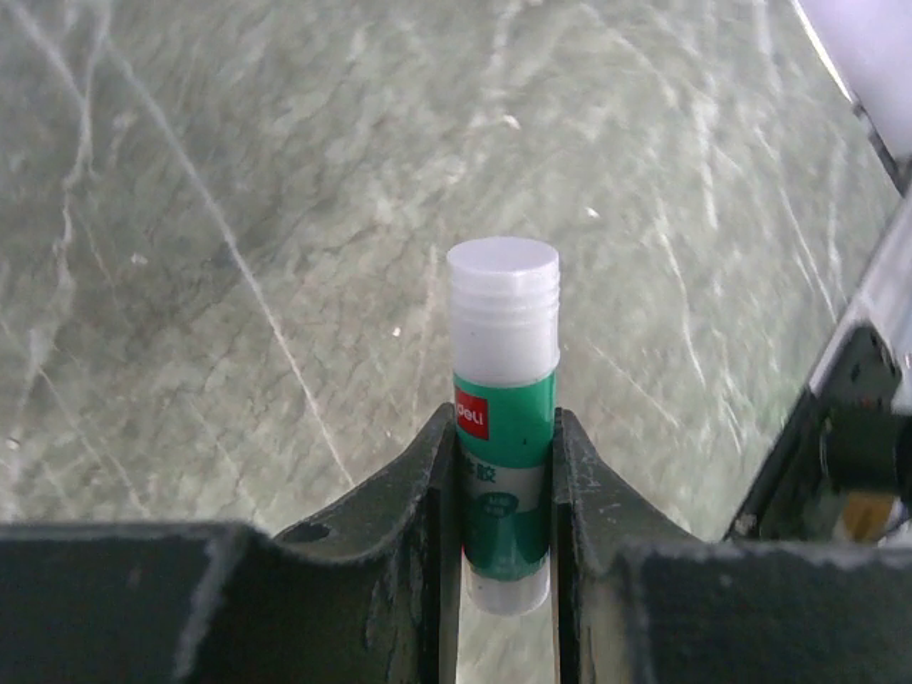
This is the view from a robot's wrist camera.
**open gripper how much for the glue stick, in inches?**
0.7

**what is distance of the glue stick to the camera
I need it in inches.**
4.0

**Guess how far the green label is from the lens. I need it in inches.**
4.4

